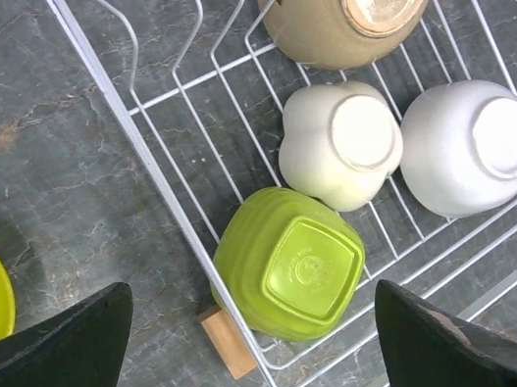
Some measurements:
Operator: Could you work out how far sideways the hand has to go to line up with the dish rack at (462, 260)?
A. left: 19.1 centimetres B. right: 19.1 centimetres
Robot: B.
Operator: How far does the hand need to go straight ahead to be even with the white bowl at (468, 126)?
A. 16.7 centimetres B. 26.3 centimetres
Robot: A.
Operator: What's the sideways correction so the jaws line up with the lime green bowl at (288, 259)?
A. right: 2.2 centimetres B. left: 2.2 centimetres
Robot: A.
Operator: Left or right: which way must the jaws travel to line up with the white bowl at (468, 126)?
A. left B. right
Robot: B.
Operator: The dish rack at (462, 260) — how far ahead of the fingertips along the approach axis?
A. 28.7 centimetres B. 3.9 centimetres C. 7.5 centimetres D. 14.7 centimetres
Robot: D.
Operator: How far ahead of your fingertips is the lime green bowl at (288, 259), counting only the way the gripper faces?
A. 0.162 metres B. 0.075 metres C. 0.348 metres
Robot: B.
